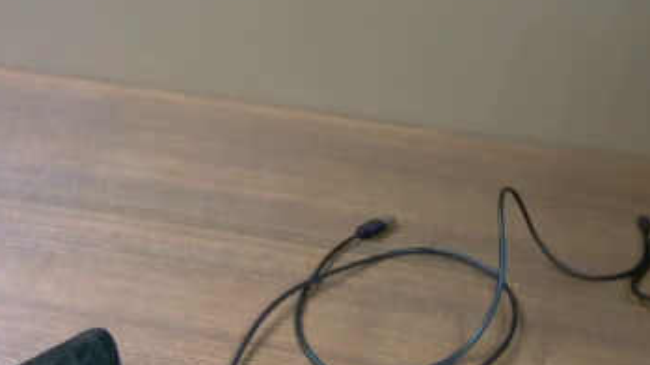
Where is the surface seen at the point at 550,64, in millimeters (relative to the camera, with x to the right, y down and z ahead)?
(221, -116, 563)

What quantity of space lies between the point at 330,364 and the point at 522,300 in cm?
13.6

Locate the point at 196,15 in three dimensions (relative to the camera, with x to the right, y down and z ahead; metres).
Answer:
(-0.127, -0.169, 0.625)

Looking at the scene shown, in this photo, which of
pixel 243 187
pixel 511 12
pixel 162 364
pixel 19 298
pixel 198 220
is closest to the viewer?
pixel 162 364

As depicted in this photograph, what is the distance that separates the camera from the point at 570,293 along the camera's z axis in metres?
0.396

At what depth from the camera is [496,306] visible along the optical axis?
0.352 m

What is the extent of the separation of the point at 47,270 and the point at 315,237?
169 mm

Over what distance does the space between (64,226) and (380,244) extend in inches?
8.64

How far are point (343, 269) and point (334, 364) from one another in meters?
0.082

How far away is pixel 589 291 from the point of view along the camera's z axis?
39.8 cm

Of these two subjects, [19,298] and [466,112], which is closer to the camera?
[19,298]

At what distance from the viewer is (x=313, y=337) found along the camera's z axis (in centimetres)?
36.1

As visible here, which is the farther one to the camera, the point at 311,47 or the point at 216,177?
the point at 311,47

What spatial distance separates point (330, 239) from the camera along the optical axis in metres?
0.446

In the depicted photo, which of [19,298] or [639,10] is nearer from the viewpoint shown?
[19,298]

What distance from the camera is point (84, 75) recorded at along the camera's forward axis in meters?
0.692

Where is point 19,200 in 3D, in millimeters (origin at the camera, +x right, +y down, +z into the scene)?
(-219, 12, 477)

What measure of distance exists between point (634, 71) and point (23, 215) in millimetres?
533

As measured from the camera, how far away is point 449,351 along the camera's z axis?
1.155 feet

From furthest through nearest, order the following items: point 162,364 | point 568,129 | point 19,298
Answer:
point 568,129 > point 19,298 > point 162,364

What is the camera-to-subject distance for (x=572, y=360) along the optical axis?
13.56 inches

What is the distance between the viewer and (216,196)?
19.30 inches

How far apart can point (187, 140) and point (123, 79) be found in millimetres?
161
